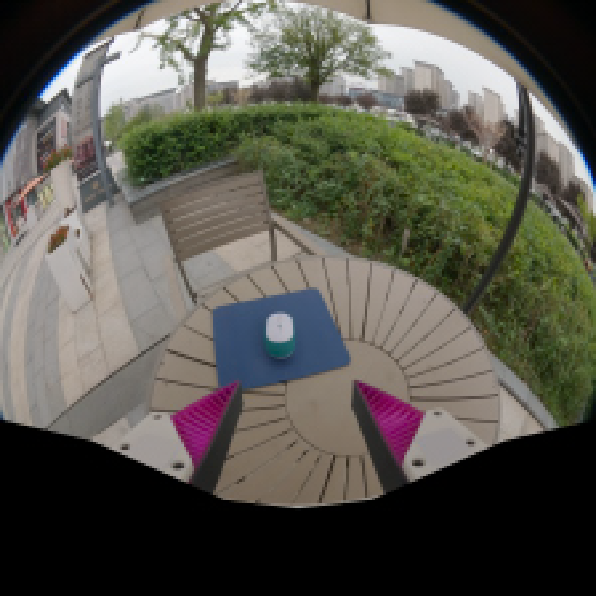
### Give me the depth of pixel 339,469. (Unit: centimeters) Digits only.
30.0

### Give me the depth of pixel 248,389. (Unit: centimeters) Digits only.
39.3

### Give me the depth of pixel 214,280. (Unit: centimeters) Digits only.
159.9

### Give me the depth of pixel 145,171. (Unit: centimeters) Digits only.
210.8

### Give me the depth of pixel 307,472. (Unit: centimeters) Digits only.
29.6

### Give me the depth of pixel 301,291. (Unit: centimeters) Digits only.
55.4

